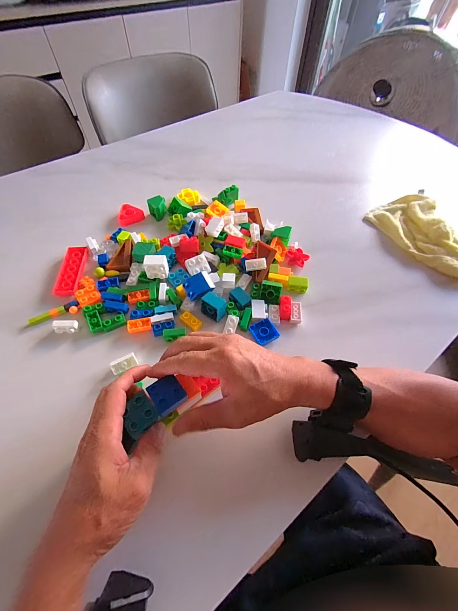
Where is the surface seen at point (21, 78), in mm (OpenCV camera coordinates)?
(-616, -673, 809)

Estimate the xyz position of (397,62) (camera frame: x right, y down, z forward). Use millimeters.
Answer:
(526, -761, 851)

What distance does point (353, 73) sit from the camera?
95.4 centimetres

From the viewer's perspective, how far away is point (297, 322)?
40.2cm

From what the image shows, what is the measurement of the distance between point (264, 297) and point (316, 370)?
0.16 meters

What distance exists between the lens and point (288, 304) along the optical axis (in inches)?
15.82

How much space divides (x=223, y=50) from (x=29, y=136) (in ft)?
6.04

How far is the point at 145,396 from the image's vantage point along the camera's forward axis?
27.2cm

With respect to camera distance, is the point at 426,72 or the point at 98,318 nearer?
the point at 98,318

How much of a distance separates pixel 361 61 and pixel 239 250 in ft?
3.20

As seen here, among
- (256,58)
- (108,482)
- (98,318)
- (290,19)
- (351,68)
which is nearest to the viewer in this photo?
(108,482)

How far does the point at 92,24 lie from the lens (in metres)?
1.47

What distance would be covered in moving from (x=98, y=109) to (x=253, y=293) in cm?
89.2

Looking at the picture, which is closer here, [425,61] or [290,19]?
[425,61]

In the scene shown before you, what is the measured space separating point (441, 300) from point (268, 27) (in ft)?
8.60

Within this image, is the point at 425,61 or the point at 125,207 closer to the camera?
the point at 125,207

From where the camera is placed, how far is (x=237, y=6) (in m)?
1.84

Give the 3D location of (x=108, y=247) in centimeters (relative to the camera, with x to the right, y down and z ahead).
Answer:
(-21.2, -10.1, 47.8)

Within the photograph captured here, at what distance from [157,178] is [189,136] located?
0.494 feet

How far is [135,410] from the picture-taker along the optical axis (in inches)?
10.34

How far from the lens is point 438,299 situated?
1.495 ft

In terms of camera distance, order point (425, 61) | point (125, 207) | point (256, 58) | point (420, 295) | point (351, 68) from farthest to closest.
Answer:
1. point (256, 58)
2. point (351, 68)
3. point (425, 61)
4. point (125, 207)
5. point (420, 295)

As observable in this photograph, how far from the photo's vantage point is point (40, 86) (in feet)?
2.72
